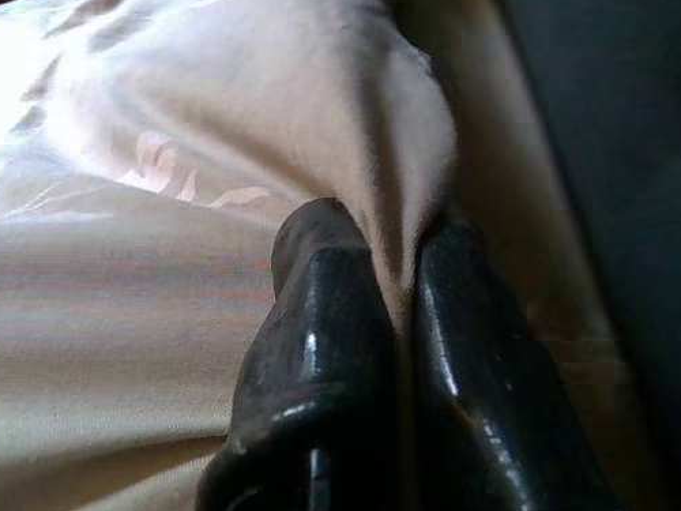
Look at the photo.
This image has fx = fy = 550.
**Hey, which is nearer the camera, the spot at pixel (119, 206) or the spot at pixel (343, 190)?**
spot at pixel (343, 190)

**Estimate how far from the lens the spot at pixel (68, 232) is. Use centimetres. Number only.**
11.8

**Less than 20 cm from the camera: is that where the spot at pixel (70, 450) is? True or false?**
true

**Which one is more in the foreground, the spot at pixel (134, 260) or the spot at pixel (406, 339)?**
spot at pixel (406, 339)

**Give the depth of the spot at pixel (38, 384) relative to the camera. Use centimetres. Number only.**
9.8

